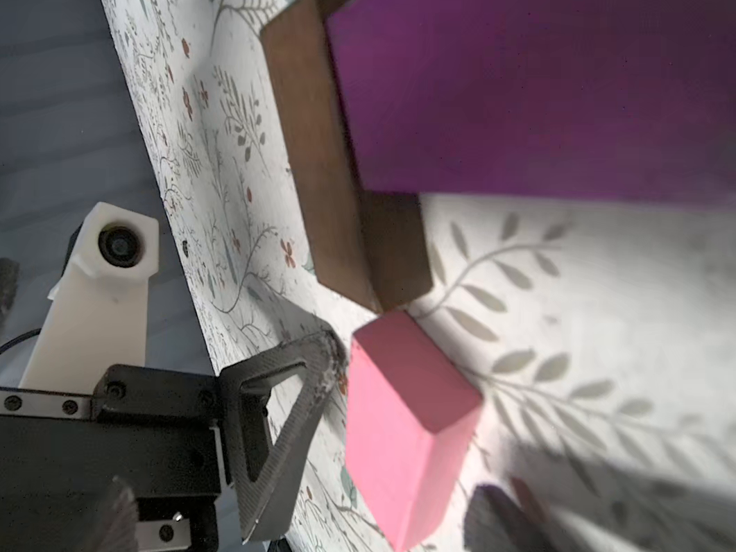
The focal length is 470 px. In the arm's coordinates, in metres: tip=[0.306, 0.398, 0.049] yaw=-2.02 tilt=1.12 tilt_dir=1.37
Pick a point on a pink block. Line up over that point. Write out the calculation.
Pink block: pixel (413, 405)
Spot straight below the gripper: (399, 460)
Gap right in the picture ≈ -0.002 m
Gap up in the picture ≈ 0.017 m
Picture right, in the arm's axes = (cos(yaw), sin(yaw)) = (cos(-2.02), sin(-2.02)) = (-0.434, -0.901)
Picture up, in the arm's axes = (-sin(yaw), cos(yaw)) = (0.901, -0.434)
Move = gap right × picture right + gap up × picture up = -0.002 × (-0.434, -0.901) + 0.017 × (0.901, -0.434) = (0.016, -0.006) m
Goal = tip + move = (0.306, 0.398) + (0.016, -0.006) = (0.322, 0.392) m
Distance to move = √(0.016² + (-0.006)²) = 0.017 m
Lined up to begin with (within 0.02 m)? 0.017 < 0.02, so yes
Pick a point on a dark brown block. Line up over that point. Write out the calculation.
Dark brown block: pixel (367, 231)
Spot straight below the gripper: (399, 460)
Gap right in the picture ≈ -0.023 m
Gap up in the picture ≈ 0.042 m
Picture right, in the arm's axes = (cos(yaw), sin(yaw)) = (cos(-2.02), sin(-2.02)) = (-0.434, -0.901)
Picture up, in the arm's axes = (-sin(yaw), cos(yaw)) = (0.901, -0.434)
Move = gap right × picture right + gap up × picture up = -0.023 × (-0.434, -0.901) + 0.042 × (0.901, -0.434) = (0.048, 0.002) m
Goal = tip + move = (0.306, 0.398) + (0.048, 0.002) = (0.354, 0.400) m
Distance to move = √(0.048² + 0.002²) = 0.048 m
Lined up to begin with (within 0.02 m)? 0.048 ≥ 0.02, so no
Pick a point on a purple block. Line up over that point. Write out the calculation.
Purple block: pixel (630, 41)
Spot straight below the gripper: (399, 460)
Gap right in the picture ≈ 0.013 m
Gap up in the picture ≈ 0.087 m
Picture right, in the arm's axes = (cos(yaw), sin(yaw)) = (cos(-2.02), sin(-2.02)) = (-0.434, -0.901)
Picture up, in the arm's axes = (-sin(yaw), cos(yaw)) = (0.901, -0.434)
Move = gap right × picture right + gap up × picture up = 0.013 × (-0.434, -0.901) + 0.087 × (0.901, -0.434) = (0.073, -0.049) m
Goal = tip + move = (0.306, 0.398) + (0.073, -0.049) = (0.379, 0.349) m
Distance to move = √(0.073² + (-0.049)²) = 0.088 m
Lined up to begin with (within 0.02 m)? 0.088 ≥ 0.02, so no
